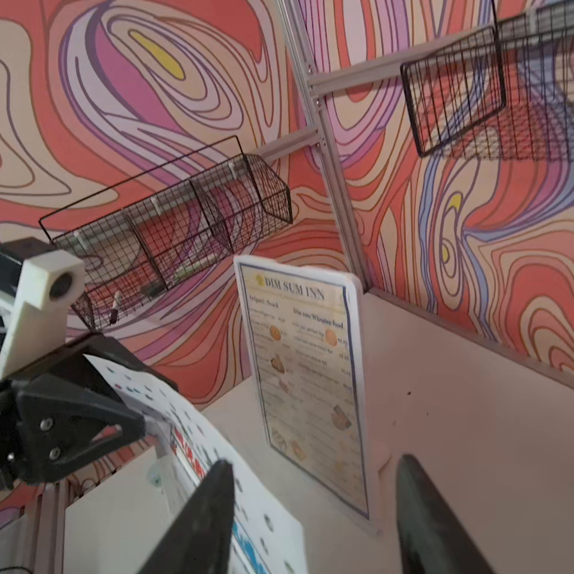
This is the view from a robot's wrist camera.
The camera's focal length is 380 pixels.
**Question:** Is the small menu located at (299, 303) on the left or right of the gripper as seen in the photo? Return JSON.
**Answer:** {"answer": "left"}

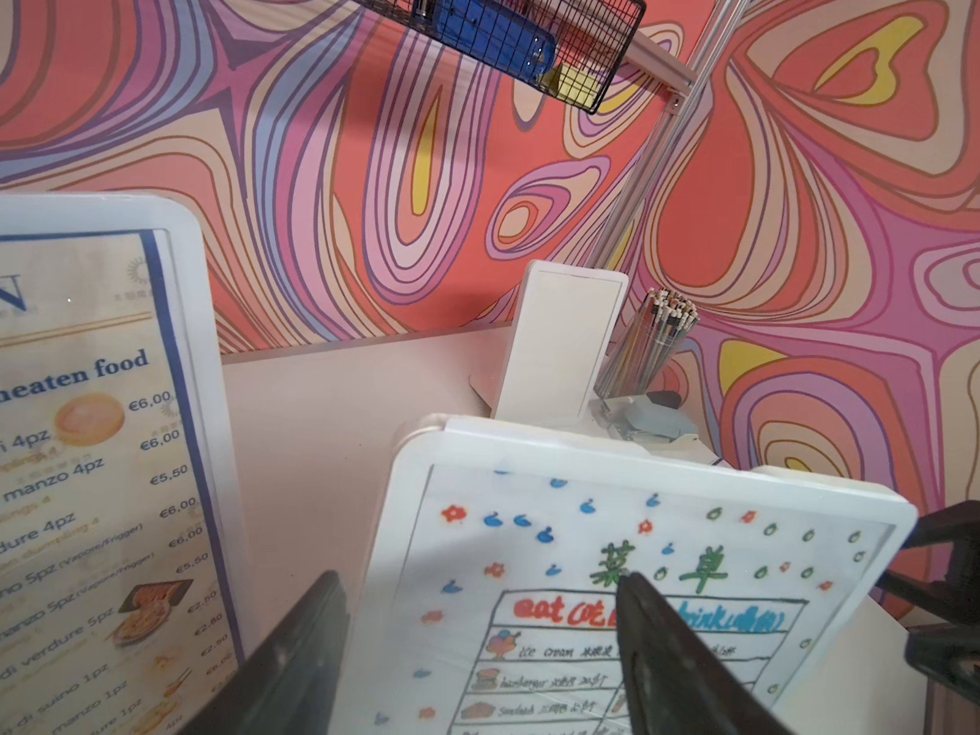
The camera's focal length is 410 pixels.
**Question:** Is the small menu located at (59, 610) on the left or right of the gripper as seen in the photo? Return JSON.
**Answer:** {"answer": "left"}

